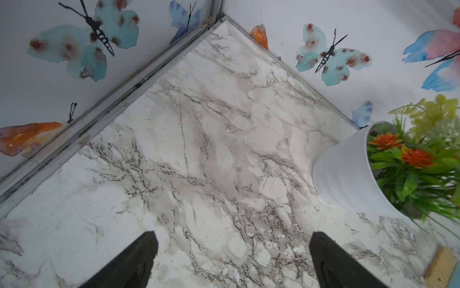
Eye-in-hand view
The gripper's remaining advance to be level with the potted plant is 11 cm.
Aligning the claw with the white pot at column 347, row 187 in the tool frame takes 17 cm to the right and 7 cm down.
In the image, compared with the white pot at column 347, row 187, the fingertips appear lower.
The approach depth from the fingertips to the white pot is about 12 cm.
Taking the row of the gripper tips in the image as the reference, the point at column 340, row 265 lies below it.
